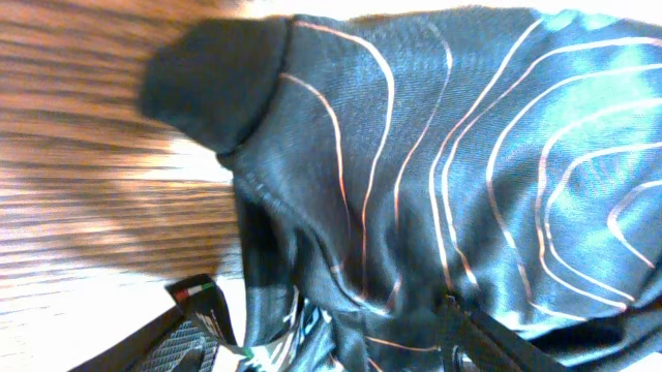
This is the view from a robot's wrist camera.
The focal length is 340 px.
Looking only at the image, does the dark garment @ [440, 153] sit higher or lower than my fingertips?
The dark garment @ [440, 153] is higher in the image.

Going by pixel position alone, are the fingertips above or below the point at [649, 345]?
The fingertips appear above the point at [649, 345] in the picture.

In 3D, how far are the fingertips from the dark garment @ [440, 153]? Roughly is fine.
The distance from the fingertips to the dark garment @ [440, 153] is 2 inches.

